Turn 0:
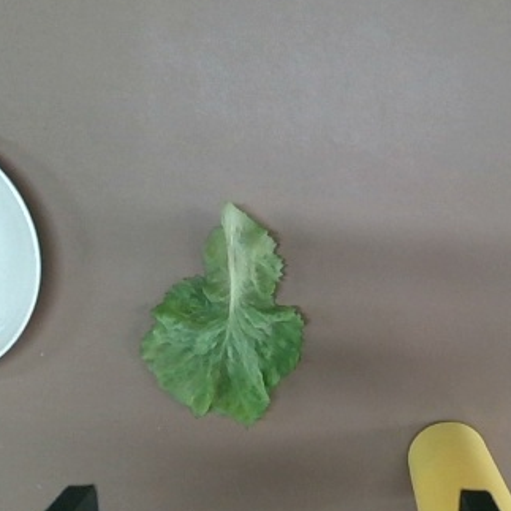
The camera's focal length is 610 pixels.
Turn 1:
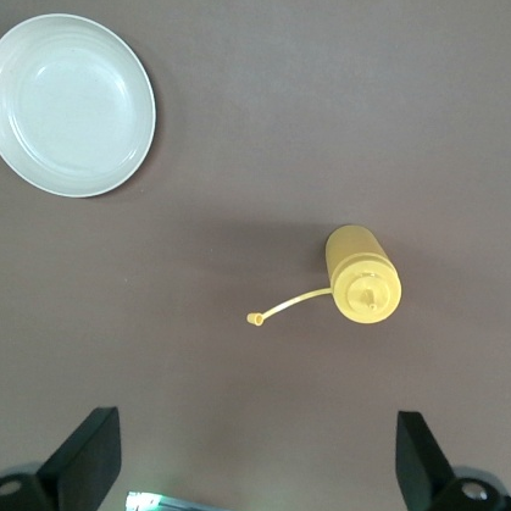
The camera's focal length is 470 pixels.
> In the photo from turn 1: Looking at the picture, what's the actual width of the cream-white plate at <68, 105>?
roughly 202 millimetres
